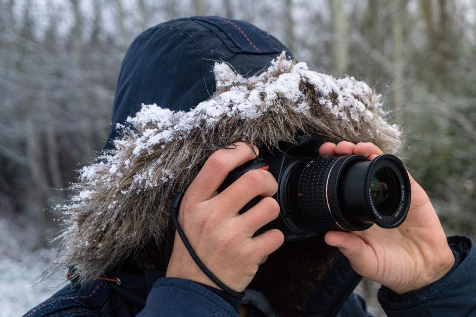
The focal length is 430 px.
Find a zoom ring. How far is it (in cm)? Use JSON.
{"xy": [334, 193], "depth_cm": 36.3}
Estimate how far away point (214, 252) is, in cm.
34.3
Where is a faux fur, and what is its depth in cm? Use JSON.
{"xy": [187, 144], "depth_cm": 36.9}
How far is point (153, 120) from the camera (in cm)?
38.1
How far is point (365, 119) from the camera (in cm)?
43.8
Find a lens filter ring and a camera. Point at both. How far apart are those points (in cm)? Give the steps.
Lens filter ring: pixel (397, 191), depth ≈ 37.7 cm
Camera: pixel (330, 189), depth ≈ 36.6 cm
Gap across the image ≈ 6.2 cm
Depth gap = 37.7 - 36.6 = 1.1 cm
Total distance = √(gap across the image² + depth gap²) = √(6.2² + 1.1²) = 6.3 cm
